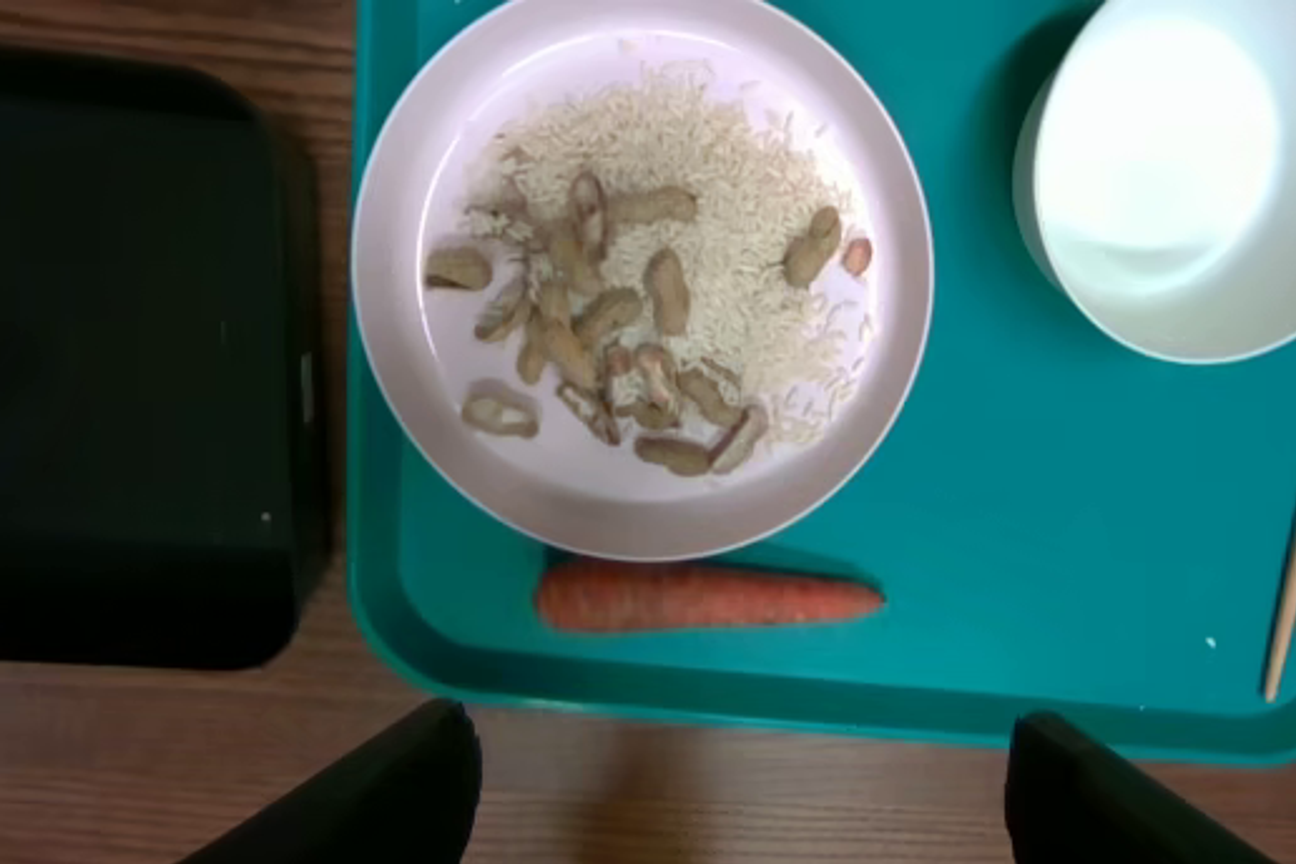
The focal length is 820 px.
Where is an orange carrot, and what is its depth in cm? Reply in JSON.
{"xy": [601, 599], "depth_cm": 28.5}
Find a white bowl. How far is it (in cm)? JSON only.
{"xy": [1221, 141], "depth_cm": 27.8}
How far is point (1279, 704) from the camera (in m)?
0.349
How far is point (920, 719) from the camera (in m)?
0.332
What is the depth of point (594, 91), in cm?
25.8
